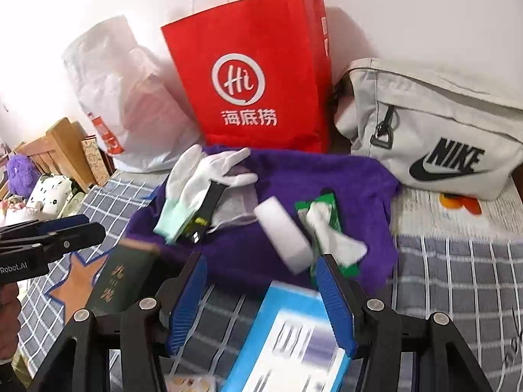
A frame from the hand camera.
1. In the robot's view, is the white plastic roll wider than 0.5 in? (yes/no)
Yes
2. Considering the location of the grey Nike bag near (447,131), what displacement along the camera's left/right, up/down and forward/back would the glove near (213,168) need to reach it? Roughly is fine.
Right: 12 in, up: 2 in, back: 4 in
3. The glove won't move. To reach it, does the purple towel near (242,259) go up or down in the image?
Up
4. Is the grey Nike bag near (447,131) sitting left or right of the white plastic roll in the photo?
Right
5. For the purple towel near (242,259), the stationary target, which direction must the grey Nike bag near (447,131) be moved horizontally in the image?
Left
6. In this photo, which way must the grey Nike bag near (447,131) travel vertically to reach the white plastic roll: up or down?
Down
